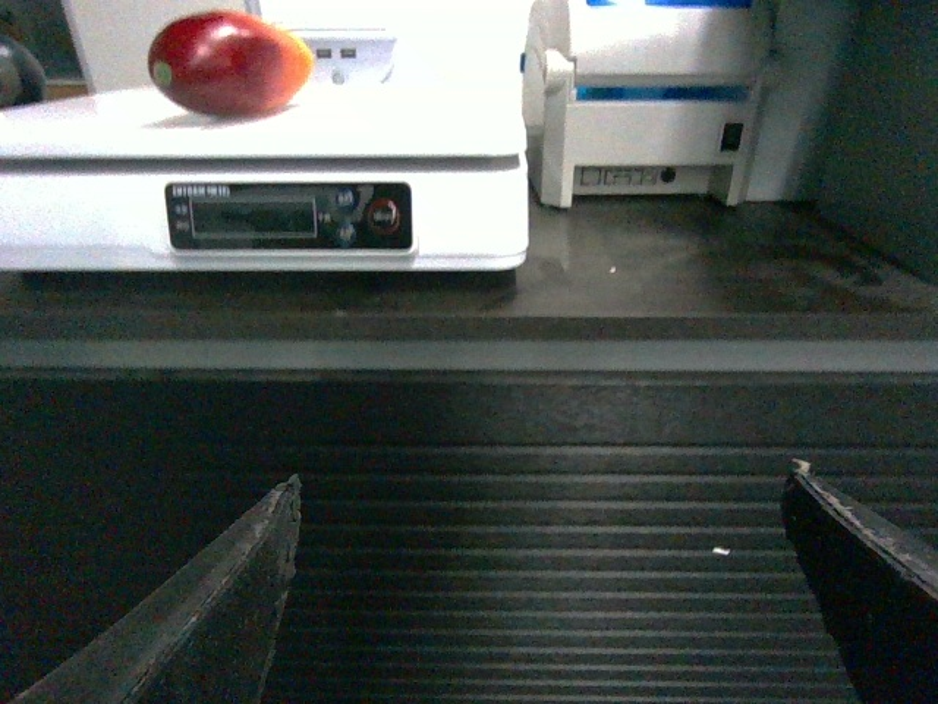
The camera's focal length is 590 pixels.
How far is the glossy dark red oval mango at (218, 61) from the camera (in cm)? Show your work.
Real size ≈ 8.7 cm
Edges: (153, 40), (301, 89)
Size in the image = √((301 − 153)² + (89 − 40)²) = 156 px
Depth = focal length × real size / size in the image = 590 × 8.7 / 156 = 32.9 cm
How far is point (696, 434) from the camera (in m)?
0.35
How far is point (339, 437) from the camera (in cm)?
35.5
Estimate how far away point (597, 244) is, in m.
0.42
